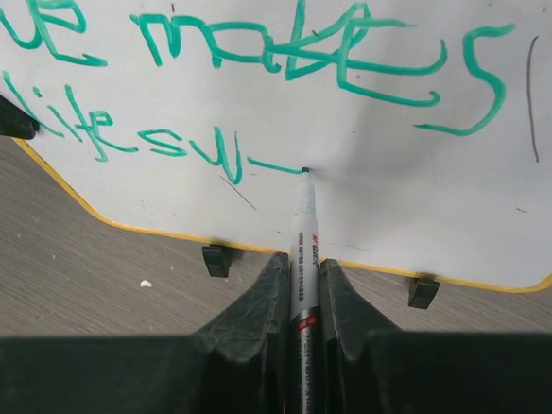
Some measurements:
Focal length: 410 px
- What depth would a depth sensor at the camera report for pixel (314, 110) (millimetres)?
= 152
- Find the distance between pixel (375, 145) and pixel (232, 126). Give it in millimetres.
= 60
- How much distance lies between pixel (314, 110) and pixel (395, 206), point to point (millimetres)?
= 69
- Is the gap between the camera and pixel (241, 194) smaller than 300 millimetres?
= yes
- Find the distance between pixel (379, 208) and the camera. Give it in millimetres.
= 199
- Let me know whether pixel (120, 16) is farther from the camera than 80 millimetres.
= yes
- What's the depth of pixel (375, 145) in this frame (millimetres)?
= 160
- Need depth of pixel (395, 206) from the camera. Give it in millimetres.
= 193
